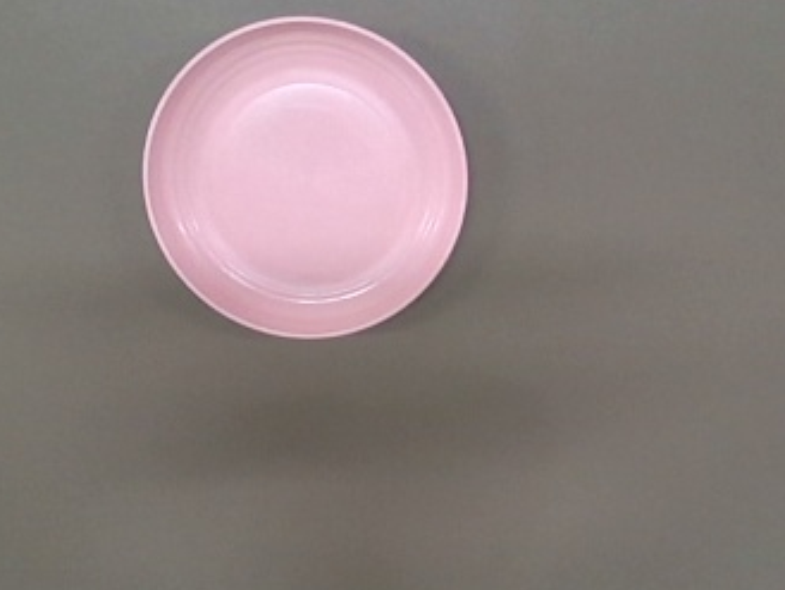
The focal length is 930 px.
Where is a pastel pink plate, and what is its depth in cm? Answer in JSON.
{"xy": [306, 170], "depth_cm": 58.9}
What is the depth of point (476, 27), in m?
0.570
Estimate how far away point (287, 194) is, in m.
0.592
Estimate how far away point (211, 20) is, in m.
0.563
